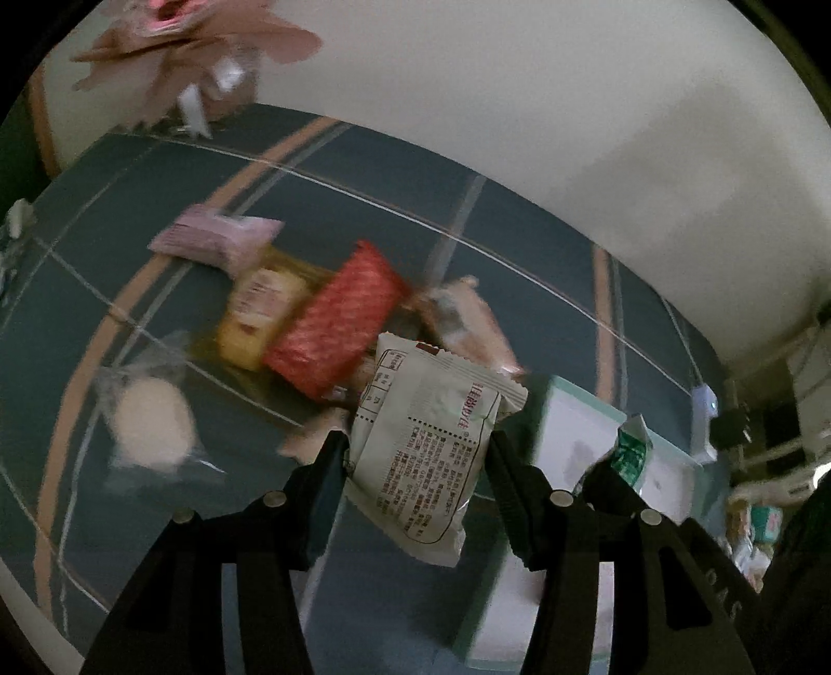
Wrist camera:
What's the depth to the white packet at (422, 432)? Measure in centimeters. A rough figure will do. Around 11 centimeters.
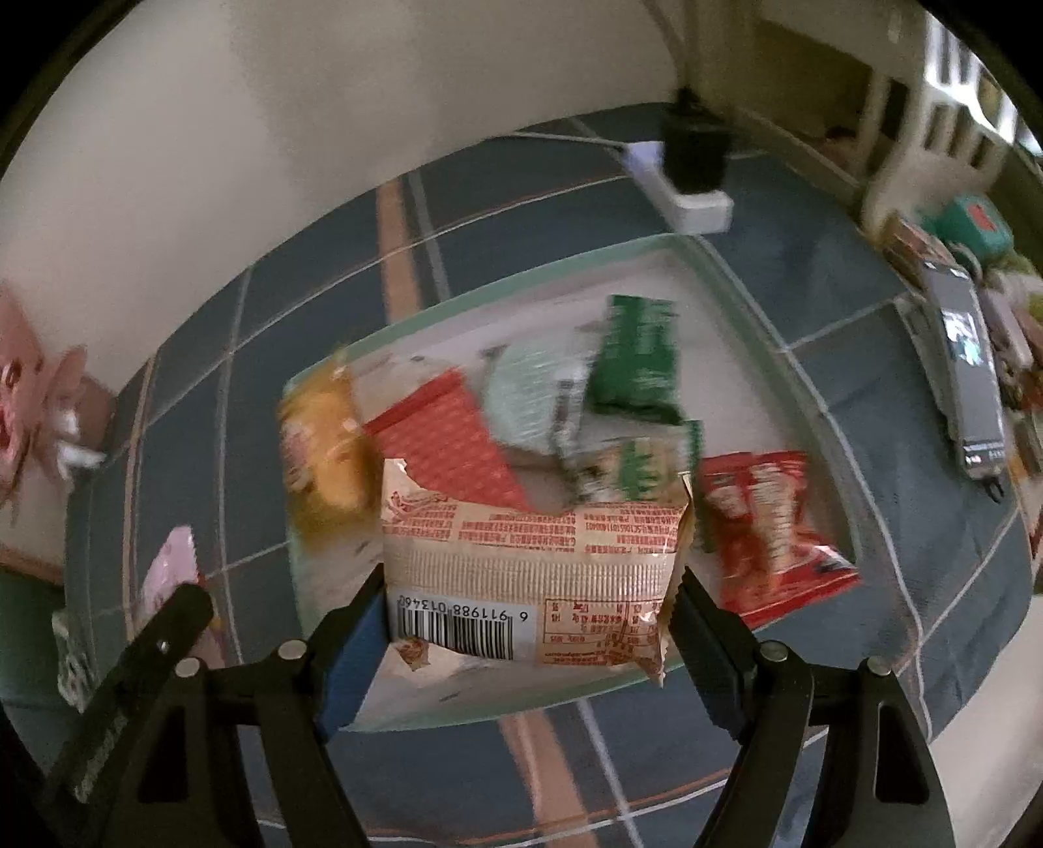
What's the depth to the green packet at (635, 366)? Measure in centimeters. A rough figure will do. Around 20 centimeters.
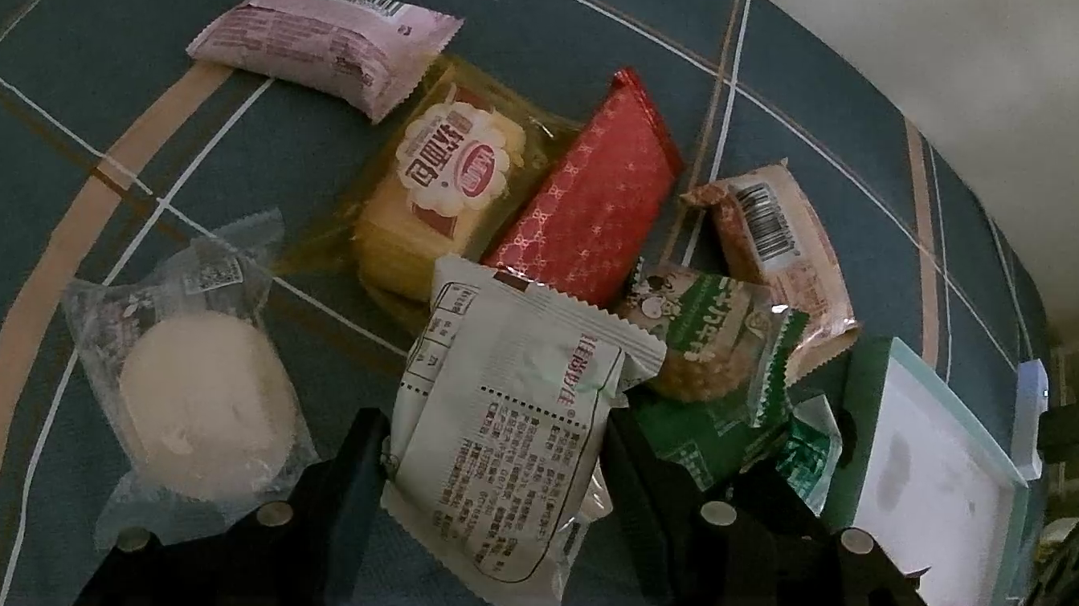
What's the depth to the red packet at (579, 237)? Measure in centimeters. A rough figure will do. Around 17 centimeters.
